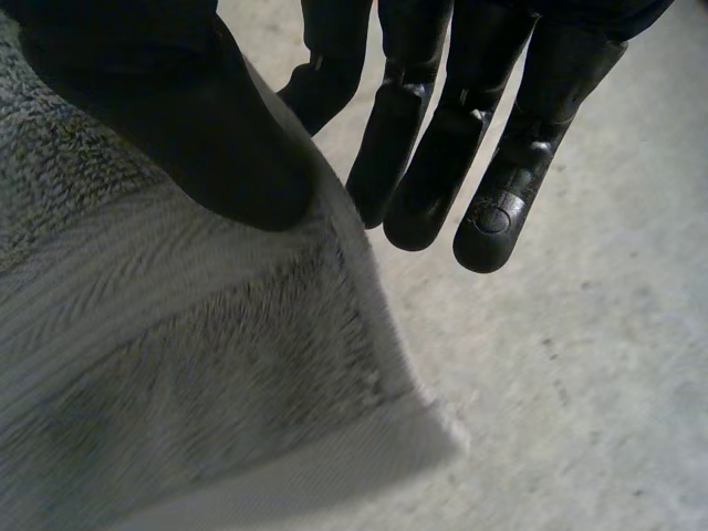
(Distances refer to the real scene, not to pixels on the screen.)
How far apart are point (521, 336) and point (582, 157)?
34.5cm

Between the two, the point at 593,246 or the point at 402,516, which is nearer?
the point at 402,516

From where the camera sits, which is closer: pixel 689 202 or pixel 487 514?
pixel 487 514

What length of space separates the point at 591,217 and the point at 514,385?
31.7 cm

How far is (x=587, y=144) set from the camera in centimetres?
75.5

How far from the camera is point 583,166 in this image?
2.429ft

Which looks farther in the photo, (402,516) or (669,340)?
(669,340)

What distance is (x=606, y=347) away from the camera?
0.66 m

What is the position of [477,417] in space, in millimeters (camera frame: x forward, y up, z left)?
(583, -209, -171)

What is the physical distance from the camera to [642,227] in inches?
28.87

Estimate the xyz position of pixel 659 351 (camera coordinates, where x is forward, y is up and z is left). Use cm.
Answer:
(67.6, -14.0, -48.5)

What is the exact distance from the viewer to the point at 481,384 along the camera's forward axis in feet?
1.96

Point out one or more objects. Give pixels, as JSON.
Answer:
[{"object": "towel", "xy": [189, 387]}]

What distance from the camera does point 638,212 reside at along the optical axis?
74.0 centimetres

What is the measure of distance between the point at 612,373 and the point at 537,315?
0.475 feet

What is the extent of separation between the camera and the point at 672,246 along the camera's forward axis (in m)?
0.74

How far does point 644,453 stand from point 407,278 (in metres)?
0.43

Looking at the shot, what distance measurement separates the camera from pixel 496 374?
1.987 ft
